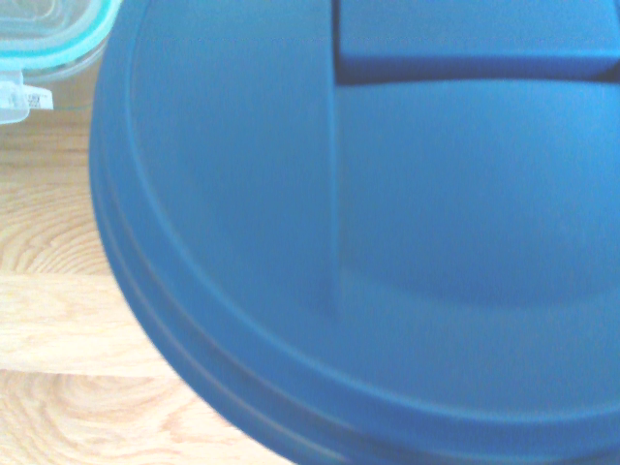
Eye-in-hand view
The range from the camera to the spot at pixel [38, 58] is 27 cm.
In this image, the depth of the spot at pixel [92, 446] is roughly 27 cm.
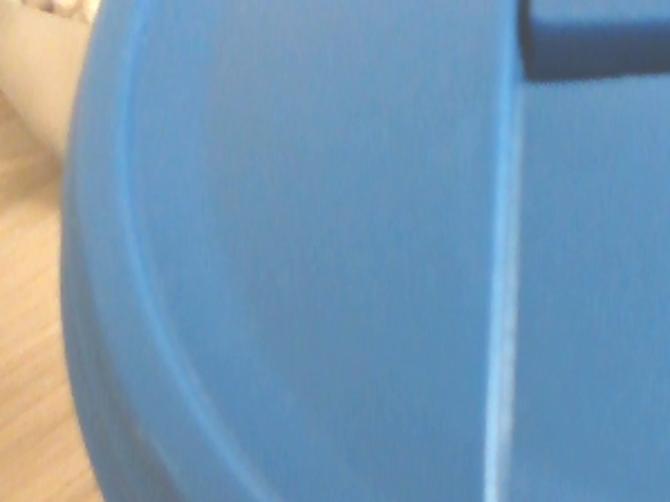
The range from the camera to the spot at pixel [75, 471] is 33 cm.
In this image, the depth of the spot at pixel [25, 182] is roughly 38 cm.
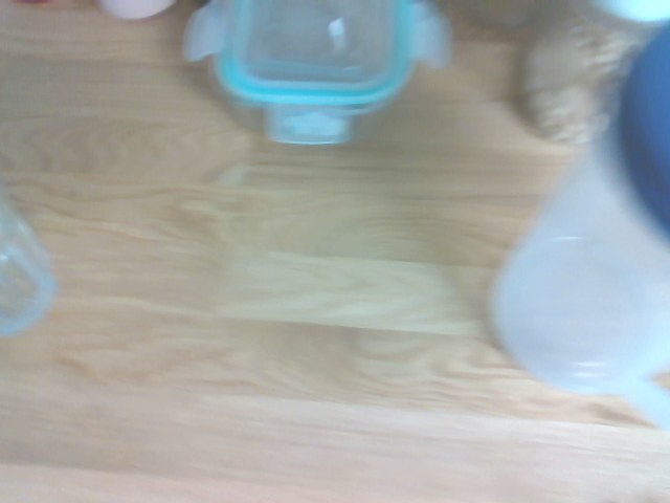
The range from the camera to the spot at pixel [14, 456] is 37 cm.
In this image, the depth of the spot at pixel [588, 132] is roughly 44 cm.
